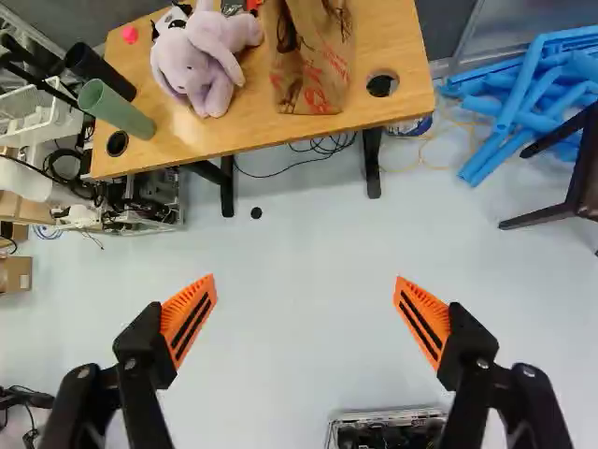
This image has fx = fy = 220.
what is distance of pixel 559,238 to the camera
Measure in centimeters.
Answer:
About 102.7 cm from the camera.
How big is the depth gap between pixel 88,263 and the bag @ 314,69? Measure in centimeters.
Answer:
Depth difference is 115.8 cm.
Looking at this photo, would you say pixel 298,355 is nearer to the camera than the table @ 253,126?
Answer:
No.
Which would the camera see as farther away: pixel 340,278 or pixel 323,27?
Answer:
I think pixel 340,278.
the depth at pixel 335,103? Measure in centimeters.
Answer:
About 53.7 cm.
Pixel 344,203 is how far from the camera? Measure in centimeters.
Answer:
The camera is 125.8 cm from pixel 344,203.
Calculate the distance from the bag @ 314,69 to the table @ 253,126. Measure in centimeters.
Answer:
24.9 cm or so.
